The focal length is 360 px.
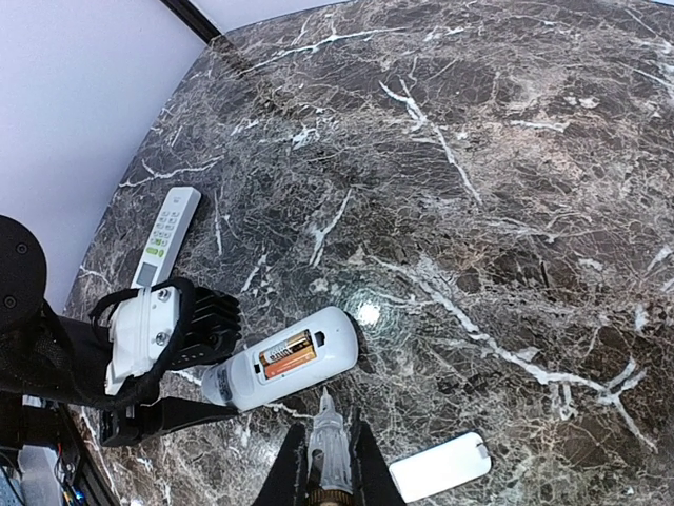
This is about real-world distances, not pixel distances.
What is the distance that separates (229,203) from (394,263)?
19.9 cm

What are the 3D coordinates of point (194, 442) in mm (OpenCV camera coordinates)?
(-119, 168, 278)

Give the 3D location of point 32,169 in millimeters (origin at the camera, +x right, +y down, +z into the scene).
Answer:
(-495, -142, 454)

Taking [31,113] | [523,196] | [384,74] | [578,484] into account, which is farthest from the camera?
[31,113]

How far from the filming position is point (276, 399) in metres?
0.247

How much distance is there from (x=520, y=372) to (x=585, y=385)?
4.1 cm

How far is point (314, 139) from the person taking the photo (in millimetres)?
337

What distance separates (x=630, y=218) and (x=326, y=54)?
360mm

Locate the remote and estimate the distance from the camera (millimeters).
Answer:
(316,353), 229 millimeters

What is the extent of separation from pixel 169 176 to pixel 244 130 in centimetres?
14.1

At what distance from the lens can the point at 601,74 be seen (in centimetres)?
20.9

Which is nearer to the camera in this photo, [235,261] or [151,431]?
[151,431]

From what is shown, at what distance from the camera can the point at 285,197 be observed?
327mm

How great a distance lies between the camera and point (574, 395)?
0.524 ft

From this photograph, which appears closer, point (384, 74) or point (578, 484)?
point (578, 484)

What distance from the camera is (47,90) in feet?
1.447

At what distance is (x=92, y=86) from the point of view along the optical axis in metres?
0.500

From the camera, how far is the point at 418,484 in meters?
0.181
